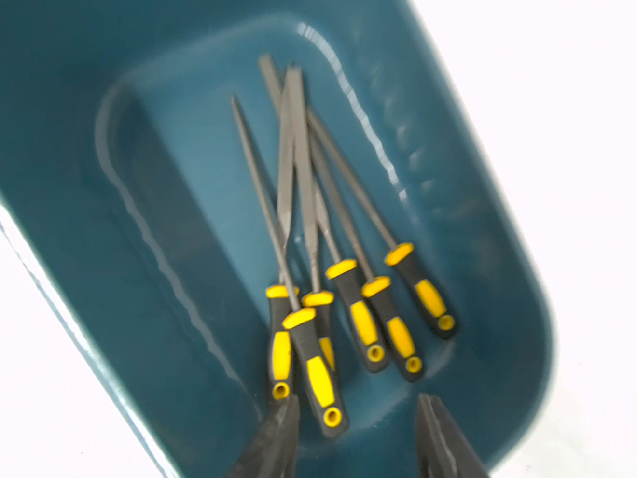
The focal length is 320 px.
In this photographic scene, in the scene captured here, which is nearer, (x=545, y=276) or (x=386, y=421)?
(x=386, y=421)

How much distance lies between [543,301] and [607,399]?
165 millimetres

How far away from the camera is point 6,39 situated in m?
0.126

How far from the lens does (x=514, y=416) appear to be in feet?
0.470

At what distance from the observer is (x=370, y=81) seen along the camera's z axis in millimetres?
175

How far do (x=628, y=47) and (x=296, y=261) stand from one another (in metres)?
0.300

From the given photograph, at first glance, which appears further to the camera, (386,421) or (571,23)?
(571,23)

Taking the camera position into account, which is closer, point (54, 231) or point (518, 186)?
point (54, 231)

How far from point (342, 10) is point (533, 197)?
0.168 m

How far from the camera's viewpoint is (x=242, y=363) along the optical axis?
0.185 meters

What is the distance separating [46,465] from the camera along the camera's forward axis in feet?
0.580

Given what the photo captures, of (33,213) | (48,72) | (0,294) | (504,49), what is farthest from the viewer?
(504,49)

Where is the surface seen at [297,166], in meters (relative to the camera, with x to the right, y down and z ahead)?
(-0.010, -0.038, 0.184)

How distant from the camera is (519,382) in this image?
0.495 ft

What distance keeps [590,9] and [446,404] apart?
28.7 cm

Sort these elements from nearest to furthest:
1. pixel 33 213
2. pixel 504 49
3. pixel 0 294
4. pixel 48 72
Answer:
pixel 33 213 < pixel 48 72 < pixel 0 294 < pixel 504 49

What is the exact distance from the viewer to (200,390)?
0.162 metres

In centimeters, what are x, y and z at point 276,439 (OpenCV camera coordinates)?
(-0.9, 4.3, 7.8)

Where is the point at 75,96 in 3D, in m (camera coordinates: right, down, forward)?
(-0.111, -0.062, 0.166)

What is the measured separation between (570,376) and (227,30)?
30.6 cm

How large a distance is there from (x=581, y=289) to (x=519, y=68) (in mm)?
156

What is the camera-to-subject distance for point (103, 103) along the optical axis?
17.6 centimetres

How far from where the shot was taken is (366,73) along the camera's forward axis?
175 mm
